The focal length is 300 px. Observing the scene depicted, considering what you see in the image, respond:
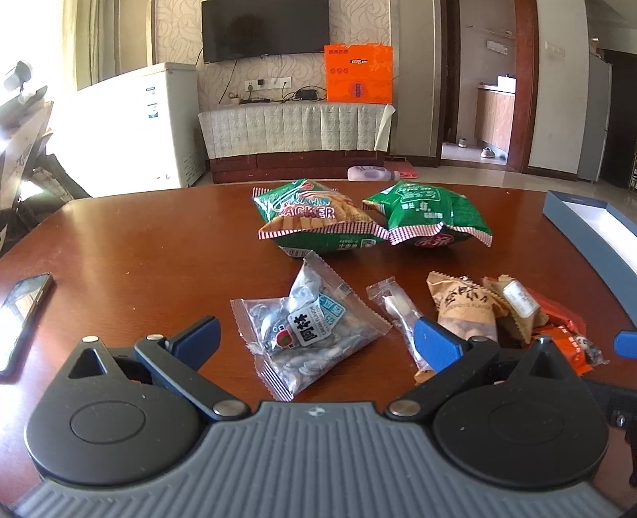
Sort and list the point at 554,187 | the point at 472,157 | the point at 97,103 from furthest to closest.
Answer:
the point at 472,157, the point at 554,187, the point at 97,103

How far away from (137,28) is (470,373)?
2.839 meters

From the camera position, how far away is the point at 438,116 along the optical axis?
2.073 metres

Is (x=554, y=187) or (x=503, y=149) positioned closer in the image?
(x=554, y=187)

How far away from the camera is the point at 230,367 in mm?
192

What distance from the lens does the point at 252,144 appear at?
1.829 metres

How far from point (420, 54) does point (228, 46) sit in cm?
143.7

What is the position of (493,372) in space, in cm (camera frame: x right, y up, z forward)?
(5.9, -4.2, 8.1)

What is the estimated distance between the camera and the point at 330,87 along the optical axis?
1658 mm

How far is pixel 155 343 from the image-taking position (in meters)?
0.096

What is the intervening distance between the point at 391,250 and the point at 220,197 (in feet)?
0.975

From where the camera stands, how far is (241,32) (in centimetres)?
168.5

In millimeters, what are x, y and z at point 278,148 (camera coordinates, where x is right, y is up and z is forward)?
(-264, 650, 1849)

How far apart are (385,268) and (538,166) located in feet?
9.993

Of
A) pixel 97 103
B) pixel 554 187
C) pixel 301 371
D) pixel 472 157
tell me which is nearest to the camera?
pixel 301 371

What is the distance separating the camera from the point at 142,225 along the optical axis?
0.393 m

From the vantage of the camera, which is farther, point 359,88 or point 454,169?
point 454,169

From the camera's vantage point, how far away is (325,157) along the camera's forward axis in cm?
189.0

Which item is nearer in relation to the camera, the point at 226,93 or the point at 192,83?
the point at 192,83

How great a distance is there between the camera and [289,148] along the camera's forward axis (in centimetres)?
184.8

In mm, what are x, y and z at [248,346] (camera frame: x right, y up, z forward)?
(-48, -66, 192)

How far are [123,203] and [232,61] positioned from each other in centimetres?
193.7

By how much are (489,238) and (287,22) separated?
2.167 metres
